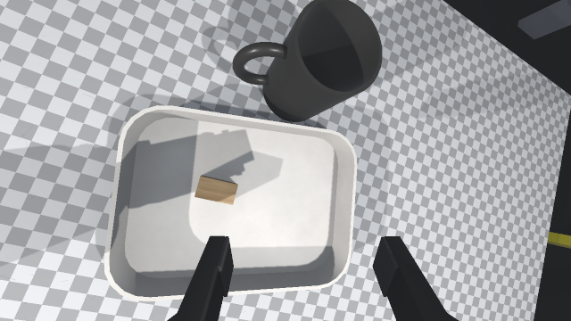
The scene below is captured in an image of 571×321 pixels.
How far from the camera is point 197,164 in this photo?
0.749 ft

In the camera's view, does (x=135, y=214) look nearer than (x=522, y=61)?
Yes

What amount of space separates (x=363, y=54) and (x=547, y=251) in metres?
2.547

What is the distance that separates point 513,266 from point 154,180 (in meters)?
0.528

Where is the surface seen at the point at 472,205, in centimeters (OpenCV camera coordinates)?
(27.7, 6.7, 34.5)

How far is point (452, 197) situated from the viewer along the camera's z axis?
333mm

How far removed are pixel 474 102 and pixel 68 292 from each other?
534 millimetres

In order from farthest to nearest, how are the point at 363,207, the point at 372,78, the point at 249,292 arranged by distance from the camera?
the point at 363,207
the point at 249,292
the point at 372,78

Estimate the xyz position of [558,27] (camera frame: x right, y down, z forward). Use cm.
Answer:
(189.2, -92.6, 161.2)

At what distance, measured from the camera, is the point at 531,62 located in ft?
5.705

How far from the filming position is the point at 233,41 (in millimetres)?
246

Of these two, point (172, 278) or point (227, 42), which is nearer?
point (172, 278)

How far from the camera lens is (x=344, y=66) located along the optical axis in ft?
0.727

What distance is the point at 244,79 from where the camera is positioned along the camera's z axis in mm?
215

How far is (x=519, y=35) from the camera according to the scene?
170.7 centimetres

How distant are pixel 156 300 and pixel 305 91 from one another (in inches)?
7.96

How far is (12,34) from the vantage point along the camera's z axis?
0.628 ft

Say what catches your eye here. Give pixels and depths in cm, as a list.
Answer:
- tray [265,220]: 24.7 cm
- mug [327,54]: 23.2 cm
- block [216,190]: 20.6 cm
